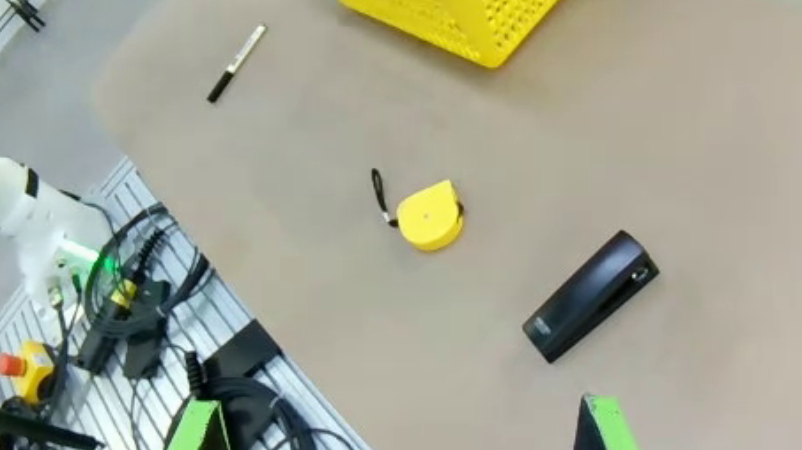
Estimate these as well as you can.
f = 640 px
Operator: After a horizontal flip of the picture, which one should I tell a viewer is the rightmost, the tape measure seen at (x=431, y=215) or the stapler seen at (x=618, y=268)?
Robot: the tape measure
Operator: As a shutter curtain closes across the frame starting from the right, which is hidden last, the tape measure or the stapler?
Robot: the tape measure
